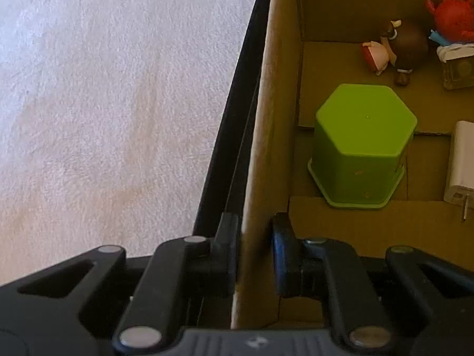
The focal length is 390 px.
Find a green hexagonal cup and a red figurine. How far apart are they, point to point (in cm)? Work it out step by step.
Green hexagonal cup: at (359, 153), depth ~ 15.8 cm
Red figurine: at (455, 18), depth ~ 18.4 cm
Difference across the image ~ 9.4 cm
Depth difference = 18.4 - 15.8 = 2.6 cm
Total distance = sqrt(difference across the image**2 + depth difference**2) = sqrt(9.4**2 + 2.6**2) = 9.8 cm
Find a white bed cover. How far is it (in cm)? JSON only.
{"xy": [77, 38], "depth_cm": 30.1}
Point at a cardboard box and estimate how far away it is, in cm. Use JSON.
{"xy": [272, 70], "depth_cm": 14.5}
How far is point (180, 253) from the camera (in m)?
0.09
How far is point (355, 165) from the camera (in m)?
0.16
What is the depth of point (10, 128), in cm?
27.3
